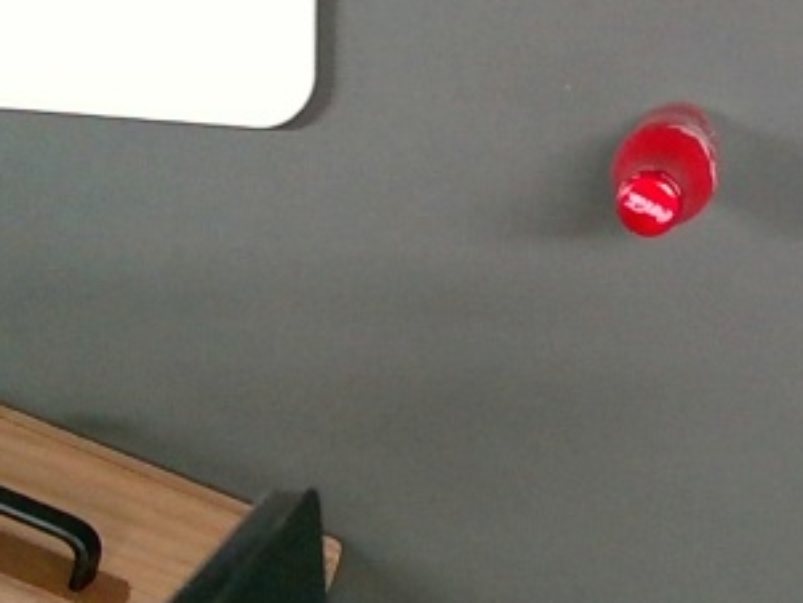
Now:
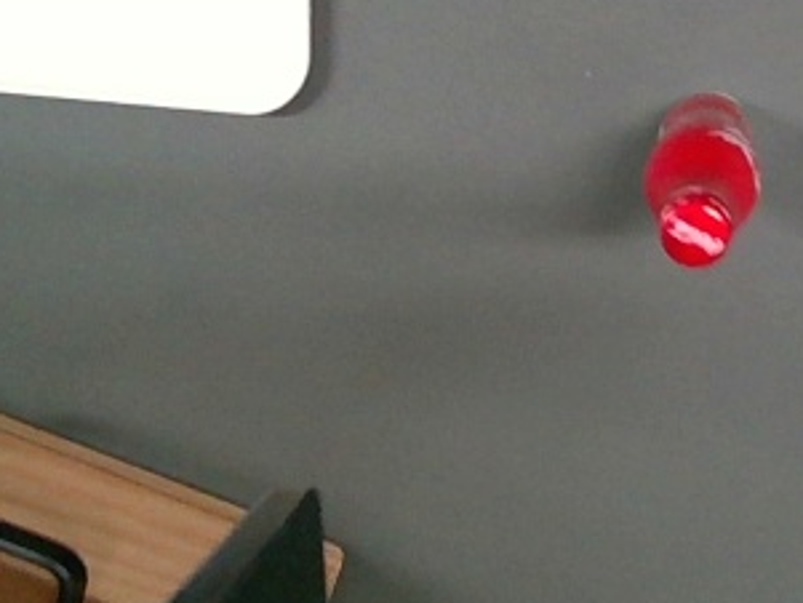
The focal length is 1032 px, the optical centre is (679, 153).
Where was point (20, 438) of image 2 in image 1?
[41, 436]
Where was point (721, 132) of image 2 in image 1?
[682, 127]
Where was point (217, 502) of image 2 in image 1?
[222, 497]
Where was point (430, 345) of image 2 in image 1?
[424, 343]
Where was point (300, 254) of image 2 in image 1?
[303, 258]
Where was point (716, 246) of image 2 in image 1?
[666, 216]
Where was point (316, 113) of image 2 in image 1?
[320, 126]
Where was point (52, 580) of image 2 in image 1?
[69, 553]
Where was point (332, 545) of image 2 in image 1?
[331, 540]
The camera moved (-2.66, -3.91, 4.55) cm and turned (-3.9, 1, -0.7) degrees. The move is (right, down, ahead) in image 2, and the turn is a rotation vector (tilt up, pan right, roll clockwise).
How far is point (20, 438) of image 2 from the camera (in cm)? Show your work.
In image 1: (41, 436)
Lens distortion: too large to triangulate
Estimated depth: about 60.9 cm
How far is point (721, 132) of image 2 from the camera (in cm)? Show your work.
In image 1: (682, 127)
Lens distortion: small
With the camera's turn undone = (682, 127) rotated by (3.9, -1, 0.7) degrees = (665, 56)
Parallax in y = 56 - 132 = -76 px
Pixels from centre = 56 - 153 = -97 px
Depth = (focal length * move down - pixels from centre * move ahead) / parallax = (1032 * (-3.91) - (-97) * 4.55) / (-76) = (-4035.12 - (-441.35)) / (-76) = -3593.77 / (-76) = 47.3 cm
